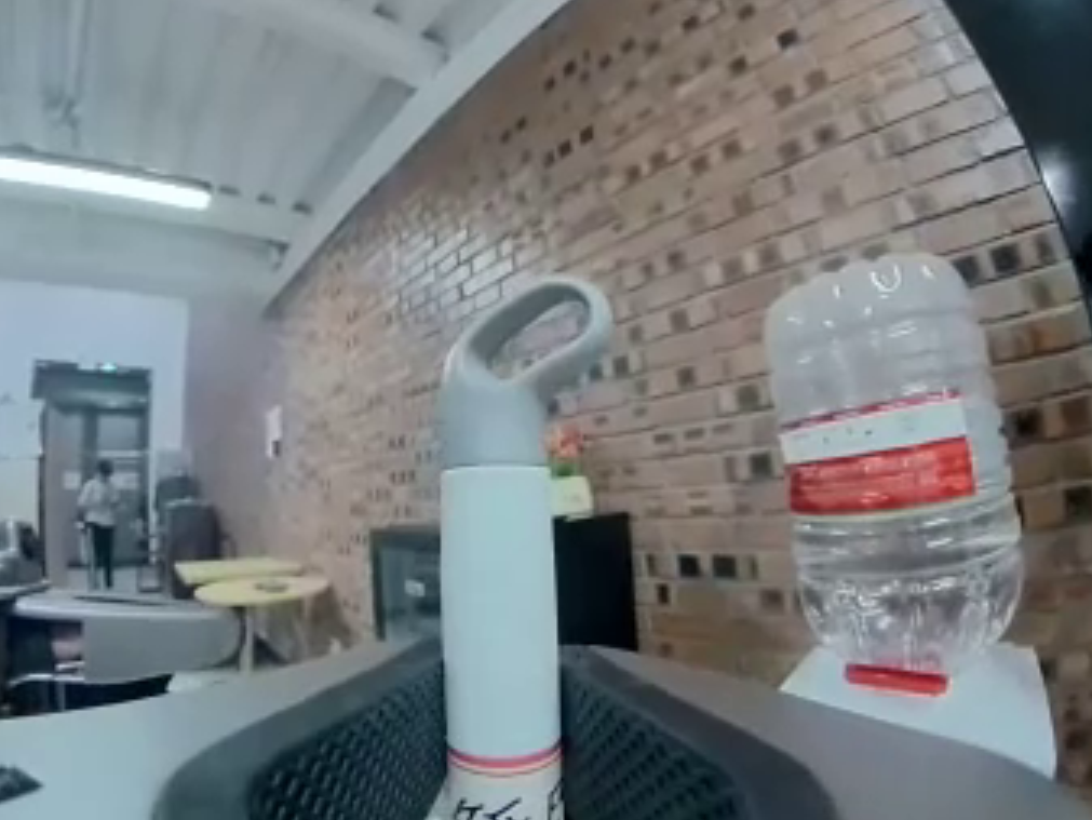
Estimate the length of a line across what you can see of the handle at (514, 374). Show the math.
Actual span ≈ 2.0 cm
Opposite edges: (458, 344), (552, 395)
Apparent span = √((552 − 458)² + (395 − 344)²) = 107 px
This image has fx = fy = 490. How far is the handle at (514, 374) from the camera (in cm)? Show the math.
Distance from the camera = focal length × actual span ÷ apparent span = 490 × 2.0 ÷ 107 = 9.2 cm
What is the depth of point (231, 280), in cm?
318.8
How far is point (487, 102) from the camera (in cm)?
156.9
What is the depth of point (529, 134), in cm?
138.9
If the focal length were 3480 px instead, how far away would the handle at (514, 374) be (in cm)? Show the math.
Distance from the camera = focal length × actual span ÷ apparent span = 3480 × 2.0 ÷ 107 = 65.0 cm
